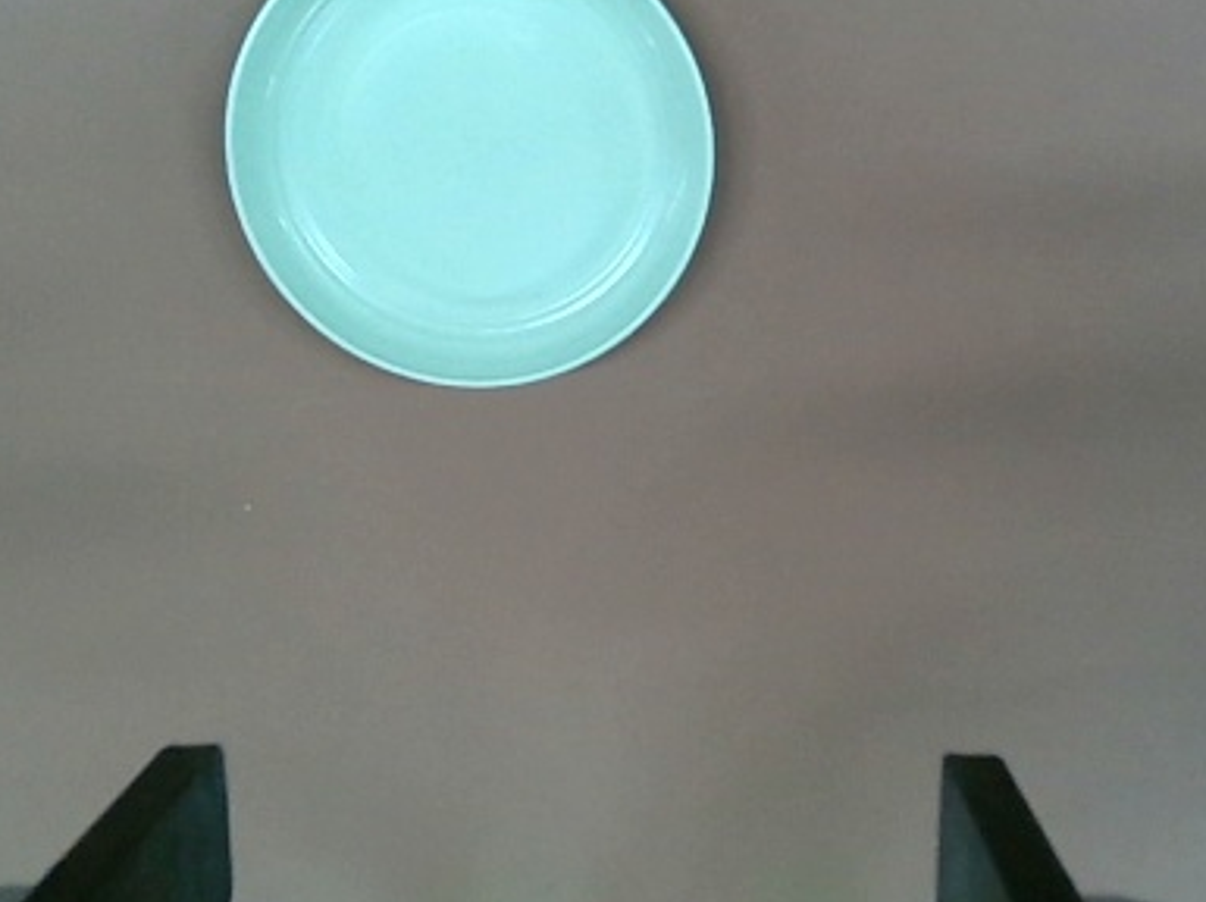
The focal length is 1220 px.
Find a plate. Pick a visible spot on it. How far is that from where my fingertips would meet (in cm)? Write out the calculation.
Where the fingertips would meet: at (595, 781), depth: about 16.4 cm
Plate: at (468, 108), depth: about 51.0 cm
Ahead = object depth - fingertip depth = 51.0 - 16.4 = 34.6 cm
Right of the fingertips: about -7.6 cm
Down from the fingertips: about -15.7 cm
Straight-line distance = sqrt(ahead^2 + right^2 + down^2) = sqrt(34.6^2 + (-7.6)^2 + (-15.7)^2) = 38.7 cm
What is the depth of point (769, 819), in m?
0.637
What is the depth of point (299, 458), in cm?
56.0
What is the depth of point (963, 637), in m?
0.609
